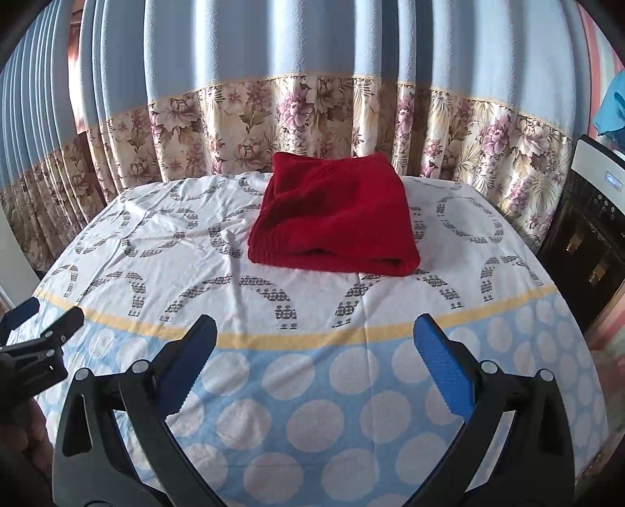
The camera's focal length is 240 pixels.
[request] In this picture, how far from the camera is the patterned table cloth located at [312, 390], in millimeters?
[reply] 185 millimeters.
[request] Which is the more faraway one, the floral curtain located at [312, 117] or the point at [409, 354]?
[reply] The floral curtain located at [312, 117].
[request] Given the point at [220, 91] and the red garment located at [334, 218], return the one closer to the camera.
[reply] The red garment located at [334, 218].
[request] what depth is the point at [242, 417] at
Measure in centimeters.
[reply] 16 centimeters.
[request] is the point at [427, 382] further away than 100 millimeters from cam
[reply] Yes.
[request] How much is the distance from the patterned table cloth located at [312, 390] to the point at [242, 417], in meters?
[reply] 0.07 meters.
